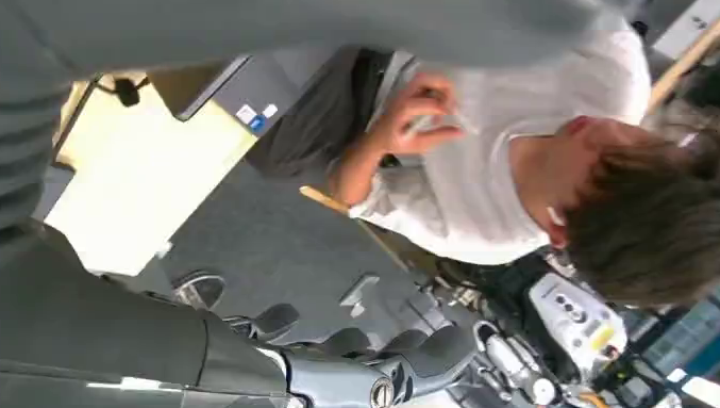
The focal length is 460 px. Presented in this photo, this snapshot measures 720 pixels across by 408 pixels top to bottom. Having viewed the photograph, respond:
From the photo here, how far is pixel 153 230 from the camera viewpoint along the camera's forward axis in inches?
22.36

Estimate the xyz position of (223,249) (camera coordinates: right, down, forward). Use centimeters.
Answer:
(-62.0, 20.9, 207.4)

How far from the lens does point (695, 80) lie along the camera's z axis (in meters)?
2.586

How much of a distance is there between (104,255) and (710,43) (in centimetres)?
306.5

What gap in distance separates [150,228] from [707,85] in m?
3.034

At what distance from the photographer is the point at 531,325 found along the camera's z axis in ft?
5.762

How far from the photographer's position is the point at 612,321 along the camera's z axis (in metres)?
1.698

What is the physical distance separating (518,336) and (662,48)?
5.421 ft

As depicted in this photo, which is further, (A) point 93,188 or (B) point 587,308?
(B) point 587,308

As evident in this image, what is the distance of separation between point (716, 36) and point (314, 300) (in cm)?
276.4

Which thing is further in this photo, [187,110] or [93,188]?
[93,188]

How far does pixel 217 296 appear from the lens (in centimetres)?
229.2

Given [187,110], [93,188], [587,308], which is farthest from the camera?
[587,308]

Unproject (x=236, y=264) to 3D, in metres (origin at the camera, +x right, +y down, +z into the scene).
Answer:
(-0.600, 0.296, 2.217)

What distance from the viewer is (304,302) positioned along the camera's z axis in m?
3.030

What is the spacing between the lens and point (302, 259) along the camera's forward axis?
2.643 meters

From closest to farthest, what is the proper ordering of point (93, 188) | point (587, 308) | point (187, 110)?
1. point (187, 110)
2. point (93, 188)
3. point (587, 308)

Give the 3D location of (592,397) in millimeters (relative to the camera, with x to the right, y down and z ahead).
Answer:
(858, 714, 1675)

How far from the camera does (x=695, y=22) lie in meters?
2.274

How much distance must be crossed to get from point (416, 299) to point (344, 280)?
0.747 m

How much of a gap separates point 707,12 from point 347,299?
2.751 meters

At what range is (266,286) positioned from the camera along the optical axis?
8.412 ft
